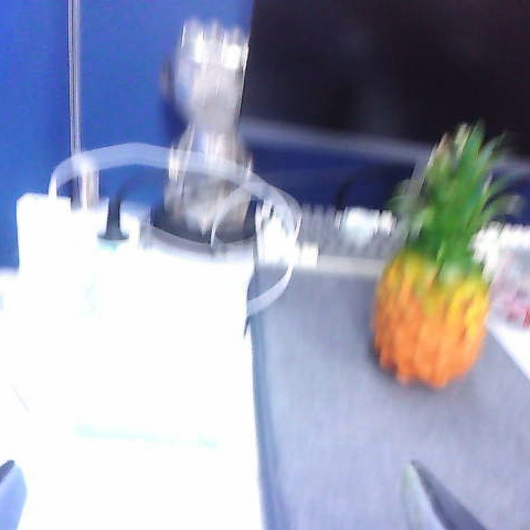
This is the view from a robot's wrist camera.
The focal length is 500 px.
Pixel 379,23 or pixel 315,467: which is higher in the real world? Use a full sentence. The one that's higher is pixel 379,23.
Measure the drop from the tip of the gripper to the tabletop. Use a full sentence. To bring its tips level with the tabletop, the hand must descend 0.189 m.
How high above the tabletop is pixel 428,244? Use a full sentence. Measured up from the tabletop, pixel 428,244 is at 0.123 m.
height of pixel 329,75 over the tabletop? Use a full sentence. Pixel 329,75 is 0.227 m above the tabletop.
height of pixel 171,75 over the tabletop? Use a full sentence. Relative to the tabletop, the height of pixel 171,75 is 0.189 m.
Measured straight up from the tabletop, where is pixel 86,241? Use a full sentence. Measured up from the tabletop, pixel 86,241 is at 0.000 m.
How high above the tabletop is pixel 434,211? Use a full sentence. Measured up from the tabletop, pixel 434,211 is at 0.151 m.
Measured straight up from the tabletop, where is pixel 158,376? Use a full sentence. Measured up from the tabletop, pixel 158,376 is at 0.022 m.
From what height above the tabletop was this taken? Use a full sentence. The camera is 0.264 m above the tabletop.
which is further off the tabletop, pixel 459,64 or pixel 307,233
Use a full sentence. Of pixel 459,64 and pixel 307,233, pixel 459,64 is higher.
